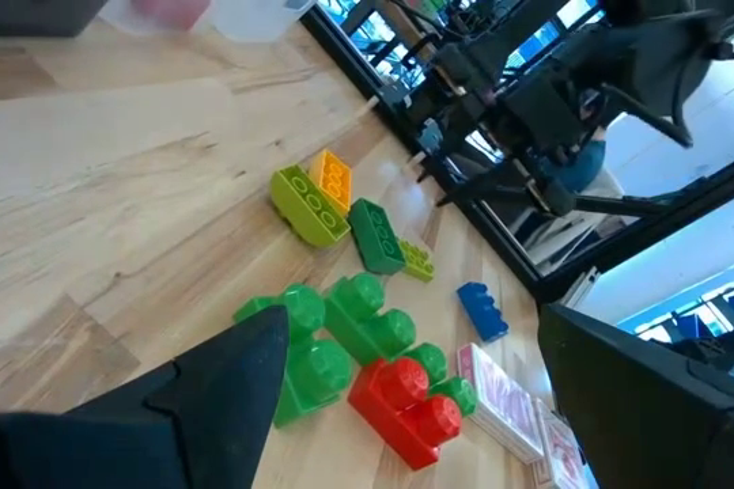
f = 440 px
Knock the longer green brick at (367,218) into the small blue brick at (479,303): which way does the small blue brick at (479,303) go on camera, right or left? right
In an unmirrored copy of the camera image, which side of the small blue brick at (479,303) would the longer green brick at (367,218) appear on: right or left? left
